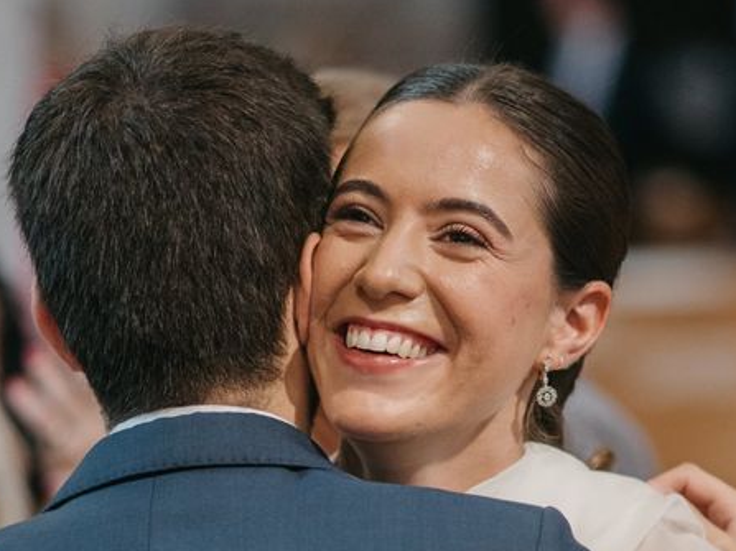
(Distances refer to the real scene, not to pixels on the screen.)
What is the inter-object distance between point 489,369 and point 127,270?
1.59 feet

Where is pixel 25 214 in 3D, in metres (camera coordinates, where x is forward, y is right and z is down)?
(2.13, -0.39, -0.07)

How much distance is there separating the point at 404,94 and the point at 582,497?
55cm

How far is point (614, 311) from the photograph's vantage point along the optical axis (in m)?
10.1

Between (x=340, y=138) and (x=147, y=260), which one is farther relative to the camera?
(x=340, y=138)

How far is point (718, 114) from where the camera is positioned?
14.3 meters

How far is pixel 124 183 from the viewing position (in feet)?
6.67

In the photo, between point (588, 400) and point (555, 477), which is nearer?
point (555, 477)

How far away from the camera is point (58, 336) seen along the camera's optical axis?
2182 mm

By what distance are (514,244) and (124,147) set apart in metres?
0.51

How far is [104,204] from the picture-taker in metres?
2.04

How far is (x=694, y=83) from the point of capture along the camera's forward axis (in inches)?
576

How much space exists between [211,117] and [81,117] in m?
0.15

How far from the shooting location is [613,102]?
1212 centimetres

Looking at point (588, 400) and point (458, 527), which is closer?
point (458, 527)

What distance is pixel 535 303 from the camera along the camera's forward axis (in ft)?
7.59

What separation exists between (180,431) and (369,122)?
0.54 metres

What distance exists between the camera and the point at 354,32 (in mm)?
13233

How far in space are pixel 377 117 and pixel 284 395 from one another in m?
0.43

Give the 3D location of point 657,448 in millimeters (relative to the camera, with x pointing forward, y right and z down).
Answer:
(7251, 1108, 661)

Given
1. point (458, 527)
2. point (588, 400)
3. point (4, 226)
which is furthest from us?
point (4, 226)

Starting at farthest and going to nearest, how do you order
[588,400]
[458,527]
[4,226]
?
[4,226] > [588,400] > [458,527]

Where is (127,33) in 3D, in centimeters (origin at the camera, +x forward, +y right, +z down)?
(225, -29, -29)
